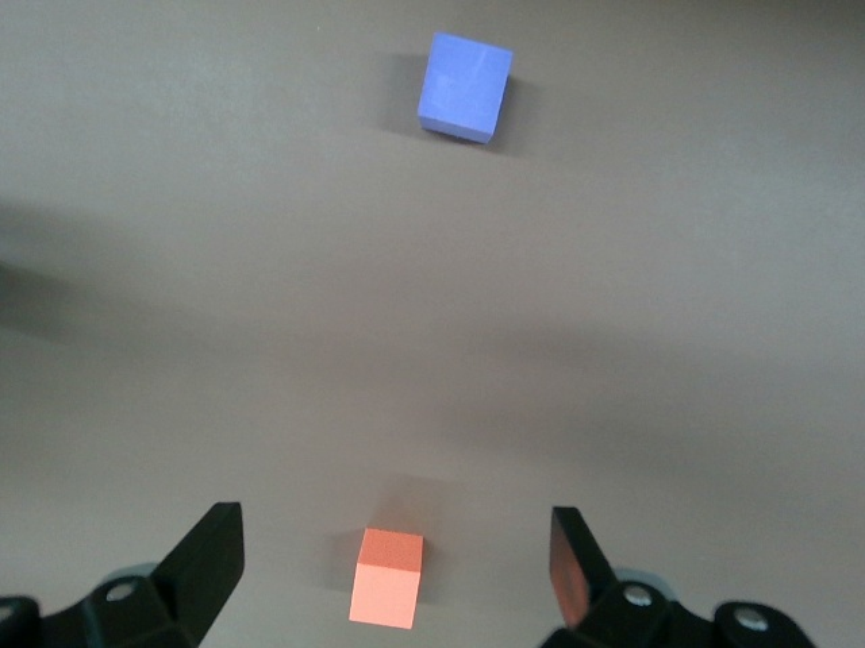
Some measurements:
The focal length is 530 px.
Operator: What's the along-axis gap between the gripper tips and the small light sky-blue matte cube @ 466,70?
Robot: about 25.2 cm
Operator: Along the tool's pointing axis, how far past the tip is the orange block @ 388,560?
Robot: about 31.2 cm
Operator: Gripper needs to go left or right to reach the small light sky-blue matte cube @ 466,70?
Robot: right
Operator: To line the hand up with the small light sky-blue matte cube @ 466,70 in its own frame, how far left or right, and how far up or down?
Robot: 3.6 cm right, 22.3 cm up
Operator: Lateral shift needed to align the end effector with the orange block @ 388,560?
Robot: 3.1 cm left
